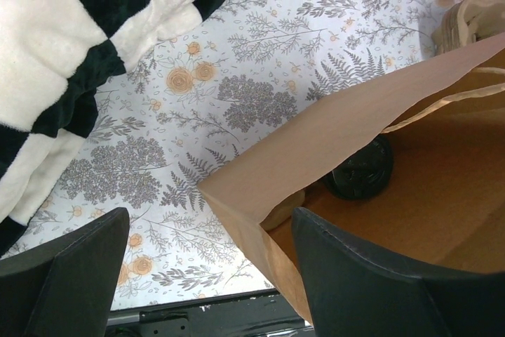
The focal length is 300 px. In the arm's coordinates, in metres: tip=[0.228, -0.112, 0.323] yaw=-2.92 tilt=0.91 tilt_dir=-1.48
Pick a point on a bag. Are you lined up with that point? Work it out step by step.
Bag: at (438, 217)
Where the gripper would land if lowered vertically: (179, 188)
Offset right in the picture ≈ 0.215 m
Offset up in the picture ≈ -0.019 m
Picture right, in the arm's axes = (cos(yaw), sin(yaw)) = (cos(-2.92), sin(-2.92)) = (-0.976, -0.220)
Picture up, in the arm's axes = (-sin(yaw), cos(yaw)) = (0.220, -0.976)
Move = offset right × picture right + offset up × picture up = 0.215 × (-0.976, -0.220) + (-0.019) × (0.220, -0.976) = (-0.214, -0.029) m
New position = tip + move = (0.228, -0.112) + (-0.214, -0.029) = (0.014, -0.141) m
Length of the move = √((-0.214)² + (-0.029)²) = 0.216 m
Lined up (within 0.02 m)? 0.216 ≥ 0.02, so no
